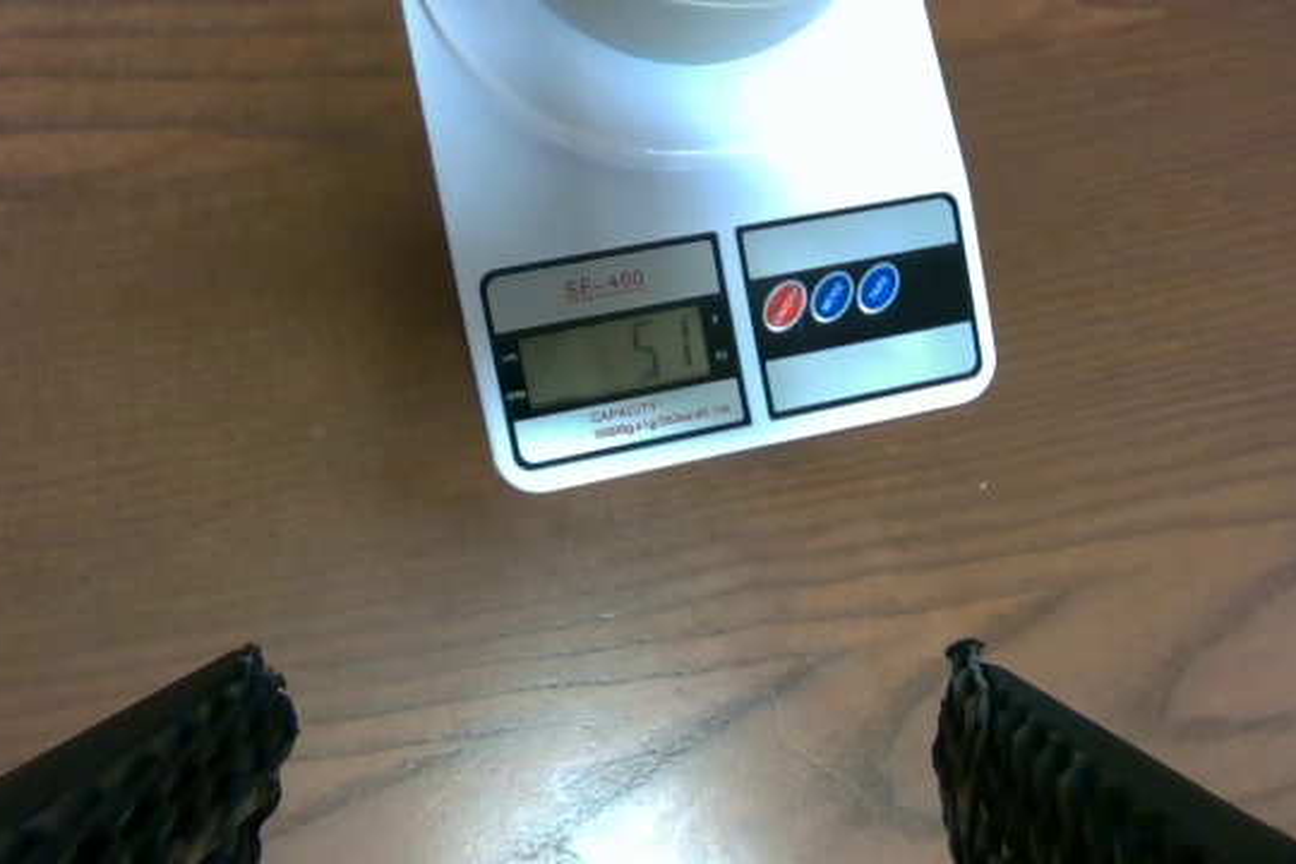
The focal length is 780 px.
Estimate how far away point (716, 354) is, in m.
0.220
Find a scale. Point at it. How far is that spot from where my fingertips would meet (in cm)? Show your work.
Where the fingertips would meet: pixel (612, 709), depth ~ 9.5 cm
Scale: pixel (706, 212), depth ~ 21.8 cm
Forward = object depth - fingertip depth = 21.8 - 9.5 = 12.3 cm
Right of the fingertips ~ 2.5 cm
Down from the fingertips ~ -9.6 cm
Straight-line distance = sqrt(forward**2 + right**2 + down**2) = sqrt(12.3**2 + 2.5**2 + (-9.6)**2) = 15.8 cm
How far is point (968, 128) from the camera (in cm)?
25.3
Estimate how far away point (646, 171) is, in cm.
21.6
